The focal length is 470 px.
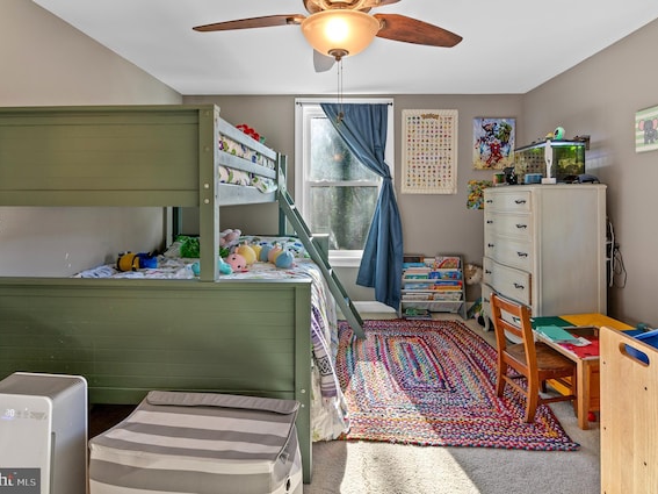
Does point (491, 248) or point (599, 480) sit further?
point (491, 248)

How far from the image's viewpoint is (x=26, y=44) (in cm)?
247

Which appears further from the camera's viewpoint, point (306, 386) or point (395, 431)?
point (395, 431)

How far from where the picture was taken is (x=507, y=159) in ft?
15.4

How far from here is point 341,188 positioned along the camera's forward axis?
485 centimetres

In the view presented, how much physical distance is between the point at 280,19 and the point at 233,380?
1.48m

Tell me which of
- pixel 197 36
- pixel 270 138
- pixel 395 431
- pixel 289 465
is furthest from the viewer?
pixel 270 138

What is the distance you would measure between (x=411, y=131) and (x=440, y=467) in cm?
338

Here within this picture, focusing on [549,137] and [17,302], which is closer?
[17,302]

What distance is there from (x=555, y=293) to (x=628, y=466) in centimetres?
184

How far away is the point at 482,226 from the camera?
4.74 meters

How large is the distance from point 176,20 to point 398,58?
1.60 metres

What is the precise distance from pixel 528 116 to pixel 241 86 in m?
2.77

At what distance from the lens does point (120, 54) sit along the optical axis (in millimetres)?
3394

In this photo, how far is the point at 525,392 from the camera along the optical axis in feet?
8.08

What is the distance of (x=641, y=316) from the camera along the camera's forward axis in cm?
300

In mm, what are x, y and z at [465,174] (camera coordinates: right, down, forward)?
(1379, -724, 4714)

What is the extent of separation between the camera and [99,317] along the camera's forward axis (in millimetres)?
1938

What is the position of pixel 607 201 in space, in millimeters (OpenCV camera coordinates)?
(1976, -321, 3316)

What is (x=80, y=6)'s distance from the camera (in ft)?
8.42

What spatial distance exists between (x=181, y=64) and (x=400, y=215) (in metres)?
2.43

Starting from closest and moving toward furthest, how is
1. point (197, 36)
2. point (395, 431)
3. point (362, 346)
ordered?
point (395, 431) < point (197, 36) < point (362, 346)

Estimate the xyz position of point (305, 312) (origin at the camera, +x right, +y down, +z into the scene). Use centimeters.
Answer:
(-9, 26, 187)
